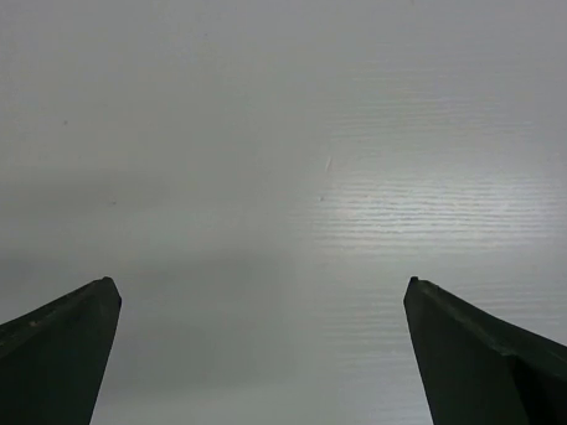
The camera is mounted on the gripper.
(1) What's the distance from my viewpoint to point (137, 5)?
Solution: ~10.9 inches
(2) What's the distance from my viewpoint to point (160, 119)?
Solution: ~10.9 inches
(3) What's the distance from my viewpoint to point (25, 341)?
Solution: ~3.7 inches
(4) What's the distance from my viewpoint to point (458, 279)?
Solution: ~11.3 inches
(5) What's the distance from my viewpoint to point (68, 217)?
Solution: ~10.7 inches
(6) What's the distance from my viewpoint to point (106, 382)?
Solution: ~10.7 inches
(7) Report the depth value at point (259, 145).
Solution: ~11.0 inches
